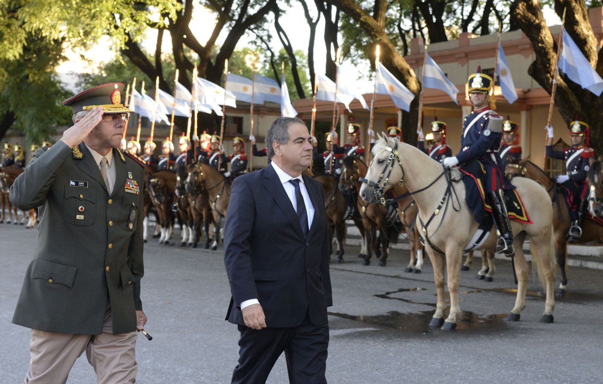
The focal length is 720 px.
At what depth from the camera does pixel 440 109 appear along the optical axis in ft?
86.3

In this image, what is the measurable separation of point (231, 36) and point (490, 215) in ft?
60.5

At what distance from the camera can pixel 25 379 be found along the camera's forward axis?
12.0 ft

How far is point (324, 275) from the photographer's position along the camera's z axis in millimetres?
4078

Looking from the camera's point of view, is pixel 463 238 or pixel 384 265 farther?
pixel 384 265

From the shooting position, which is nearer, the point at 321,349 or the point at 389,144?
the point at 321,349

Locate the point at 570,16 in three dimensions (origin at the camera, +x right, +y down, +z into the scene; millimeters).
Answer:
(5494, -3573, 14766)

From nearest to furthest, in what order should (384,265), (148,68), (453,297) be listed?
(453,297), (384,265), (148,68)

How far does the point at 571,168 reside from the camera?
12.1 meters

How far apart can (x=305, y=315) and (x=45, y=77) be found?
90.1 ft

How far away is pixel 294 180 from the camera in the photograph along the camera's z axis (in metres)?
4.01

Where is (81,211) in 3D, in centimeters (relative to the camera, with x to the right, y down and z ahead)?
(-110, 10, 361)

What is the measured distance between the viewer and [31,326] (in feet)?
11.6

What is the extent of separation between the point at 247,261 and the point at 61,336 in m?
0.99

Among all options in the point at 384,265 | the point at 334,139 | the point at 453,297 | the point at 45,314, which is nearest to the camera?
the point at 45,314

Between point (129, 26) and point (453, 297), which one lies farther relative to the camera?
point (129, 26)

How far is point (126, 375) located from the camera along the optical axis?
364 cm

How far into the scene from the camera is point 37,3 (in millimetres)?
18188

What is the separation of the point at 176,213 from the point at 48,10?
611 cm

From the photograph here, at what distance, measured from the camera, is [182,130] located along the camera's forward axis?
2550 cm

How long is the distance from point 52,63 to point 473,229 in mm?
24302

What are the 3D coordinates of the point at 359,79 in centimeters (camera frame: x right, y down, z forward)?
(289, -562, 3606)

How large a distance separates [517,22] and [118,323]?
42.9 ft
